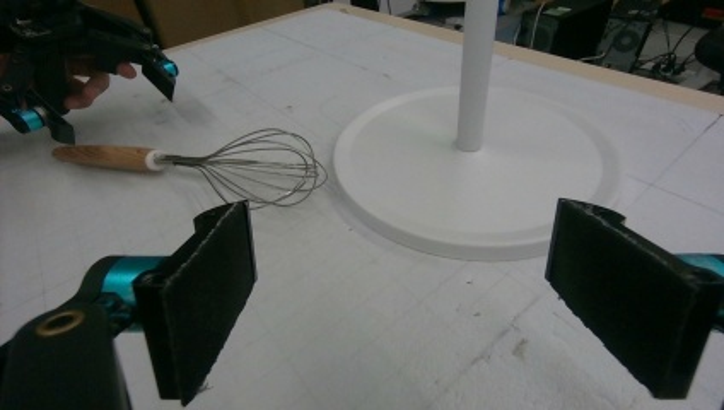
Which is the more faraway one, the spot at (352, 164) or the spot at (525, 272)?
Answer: The spot at (352, 164).
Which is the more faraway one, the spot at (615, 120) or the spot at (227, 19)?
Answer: The spot at (227, 19).
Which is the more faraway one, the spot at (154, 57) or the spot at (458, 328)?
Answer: The spot at (154, 57).
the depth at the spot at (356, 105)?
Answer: 14.7 inches.
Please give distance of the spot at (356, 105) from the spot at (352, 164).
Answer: 4.8 inches.
